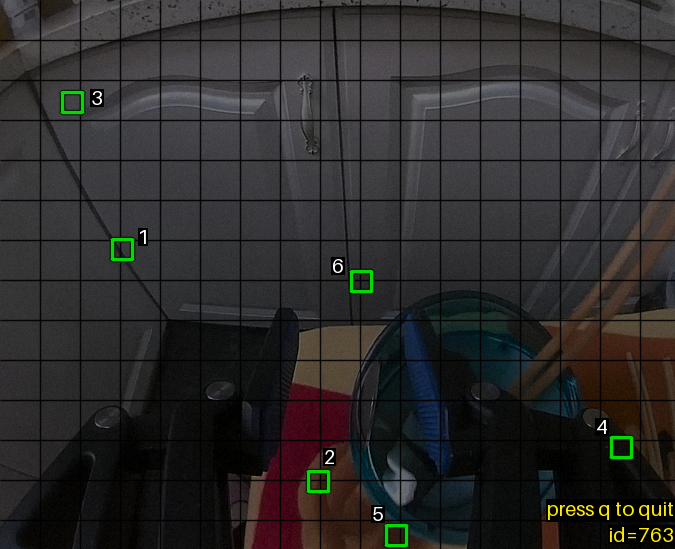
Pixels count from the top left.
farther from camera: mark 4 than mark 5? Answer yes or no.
no
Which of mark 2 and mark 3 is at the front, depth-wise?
Checking mark 2 against mark 3, the one with less depth is mark 2.
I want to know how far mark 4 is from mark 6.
A straight line from mark 4 to mark 6 would be 63.7 centimeters long.
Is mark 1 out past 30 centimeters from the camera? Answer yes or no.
yes
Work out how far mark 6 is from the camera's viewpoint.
The distance between the lens and mark 6 is 69.3 centimeters.
